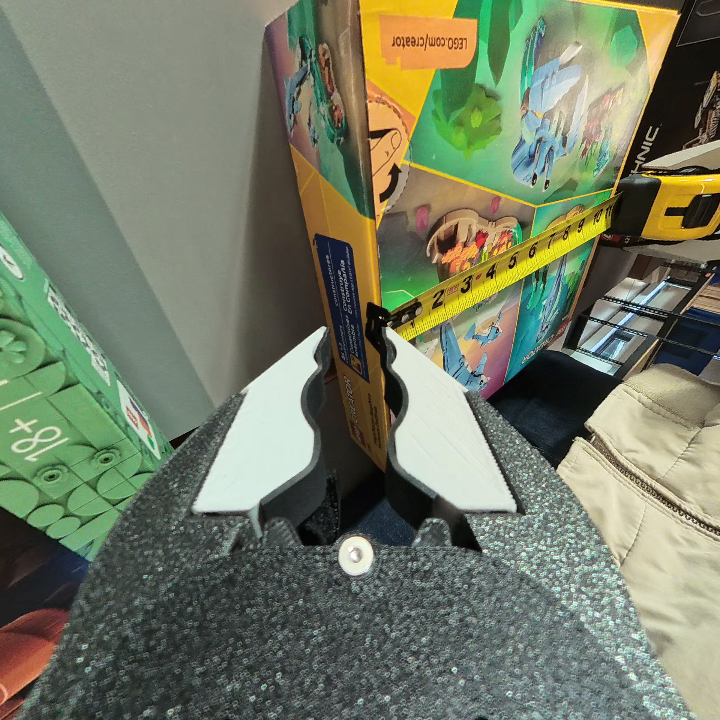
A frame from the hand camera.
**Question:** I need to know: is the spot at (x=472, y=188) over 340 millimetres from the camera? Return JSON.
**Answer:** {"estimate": false}

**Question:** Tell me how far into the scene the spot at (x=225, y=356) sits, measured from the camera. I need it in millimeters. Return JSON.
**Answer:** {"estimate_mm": 170}

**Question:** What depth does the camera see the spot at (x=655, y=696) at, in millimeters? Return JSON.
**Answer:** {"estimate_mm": 41}

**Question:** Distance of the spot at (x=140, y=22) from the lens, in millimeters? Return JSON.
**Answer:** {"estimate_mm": 101}

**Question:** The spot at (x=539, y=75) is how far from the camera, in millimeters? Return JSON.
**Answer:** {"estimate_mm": 143}

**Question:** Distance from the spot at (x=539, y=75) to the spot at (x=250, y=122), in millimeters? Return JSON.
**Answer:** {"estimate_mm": 137}

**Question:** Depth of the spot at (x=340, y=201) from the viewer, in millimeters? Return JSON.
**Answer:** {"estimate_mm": 130}

